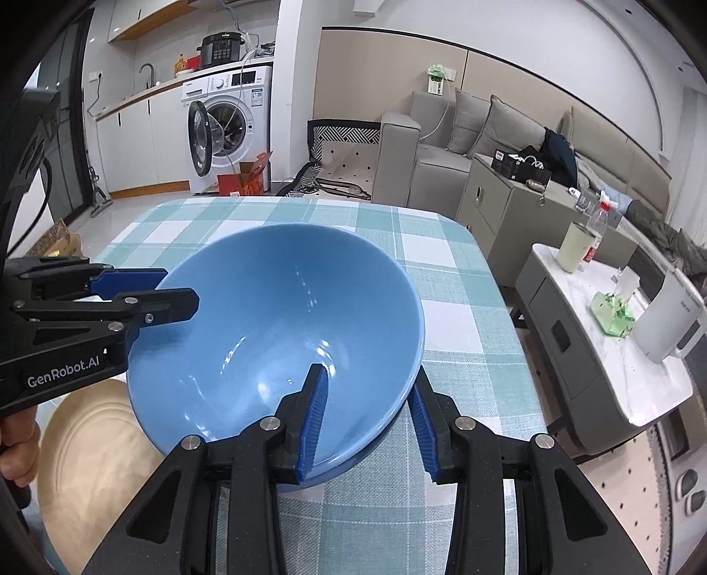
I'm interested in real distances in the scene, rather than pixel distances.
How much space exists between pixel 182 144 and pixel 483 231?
6.300 feet

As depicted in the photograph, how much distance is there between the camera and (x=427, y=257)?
0.376 meters

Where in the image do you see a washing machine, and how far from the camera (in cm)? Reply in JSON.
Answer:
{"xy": [226, 128], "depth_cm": 118.3}

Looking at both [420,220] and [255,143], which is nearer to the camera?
[420,220]

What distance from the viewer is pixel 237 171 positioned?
4.512 feet

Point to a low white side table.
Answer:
[619, 354]

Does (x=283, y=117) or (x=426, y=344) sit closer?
(x=426, y=344)

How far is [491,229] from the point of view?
81.0cm

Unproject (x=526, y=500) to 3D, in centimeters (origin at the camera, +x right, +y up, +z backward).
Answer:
(4.6, -5.6, -5.2)

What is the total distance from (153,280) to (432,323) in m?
0.260

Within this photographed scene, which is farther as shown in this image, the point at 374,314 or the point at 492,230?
the point at 492,230

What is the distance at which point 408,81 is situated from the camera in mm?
1379

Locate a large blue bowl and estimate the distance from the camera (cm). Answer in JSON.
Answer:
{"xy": [283, 327], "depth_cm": 20.2}

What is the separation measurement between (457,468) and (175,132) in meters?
2.137

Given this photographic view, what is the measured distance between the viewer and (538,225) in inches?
27.75

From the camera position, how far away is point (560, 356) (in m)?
0.514

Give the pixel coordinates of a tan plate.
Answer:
(97, 460)

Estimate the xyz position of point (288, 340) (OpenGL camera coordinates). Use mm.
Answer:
(-59, -27, -200)

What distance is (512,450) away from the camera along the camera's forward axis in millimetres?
67

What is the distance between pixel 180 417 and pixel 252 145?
5.401ft

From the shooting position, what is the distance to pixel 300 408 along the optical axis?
0.282ft
